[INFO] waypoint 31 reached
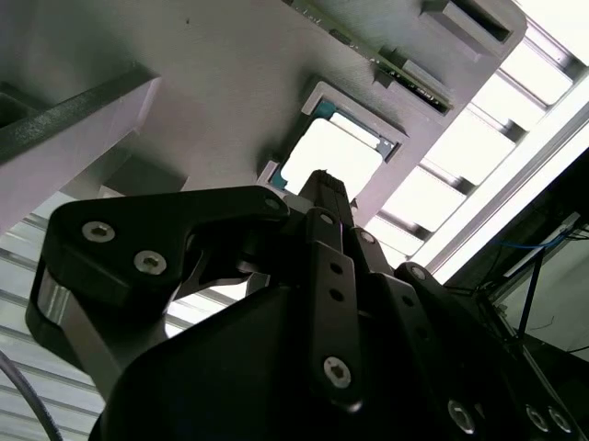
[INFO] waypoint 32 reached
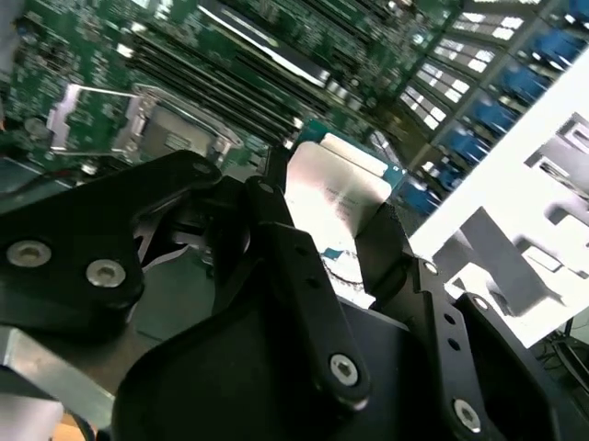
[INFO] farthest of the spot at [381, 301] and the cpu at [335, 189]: The cpu at [335, 189]
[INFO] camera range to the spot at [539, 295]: 0.264 m
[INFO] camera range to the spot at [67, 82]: 0.302 m
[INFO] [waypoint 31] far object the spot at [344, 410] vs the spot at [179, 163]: The spot at [179, 163]
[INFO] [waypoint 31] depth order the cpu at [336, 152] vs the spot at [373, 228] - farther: The spot at [373, 228]
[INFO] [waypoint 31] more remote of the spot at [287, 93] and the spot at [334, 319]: The spot at [287, 93]
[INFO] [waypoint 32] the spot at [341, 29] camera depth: 0.279 m
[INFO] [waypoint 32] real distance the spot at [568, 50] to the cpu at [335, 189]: 0.135 m
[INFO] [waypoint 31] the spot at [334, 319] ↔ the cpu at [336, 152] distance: 0.124 m
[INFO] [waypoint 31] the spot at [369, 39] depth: 0.172 m
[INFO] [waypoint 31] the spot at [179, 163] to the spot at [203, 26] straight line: 0.072 m
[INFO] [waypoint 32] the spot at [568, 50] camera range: 0.171 m
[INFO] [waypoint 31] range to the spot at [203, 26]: 0.169 m
